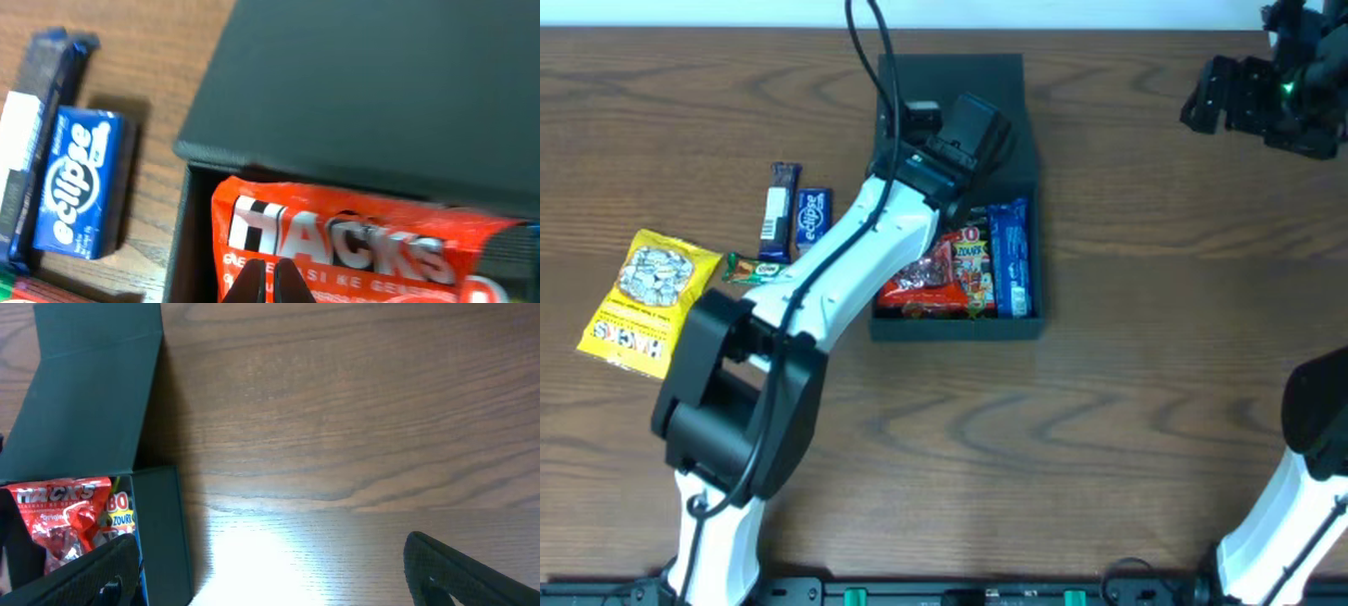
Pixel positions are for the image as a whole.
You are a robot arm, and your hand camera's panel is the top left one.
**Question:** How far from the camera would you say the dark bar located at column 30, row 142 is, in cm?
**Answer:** 19.3 cm

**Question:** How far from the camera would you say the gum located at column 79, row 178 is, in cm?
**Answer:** 18.3 cm

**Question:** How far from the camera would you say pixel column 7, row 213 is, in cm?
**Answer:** 19.1 cm

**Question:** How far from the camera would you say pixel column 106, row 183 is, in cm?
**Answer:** 18.3 cm

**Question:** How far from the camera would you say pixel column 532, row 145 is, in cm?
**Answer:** 10.7 cm

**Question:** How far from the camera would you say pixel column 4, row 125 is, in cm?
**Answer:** 19.8 cm

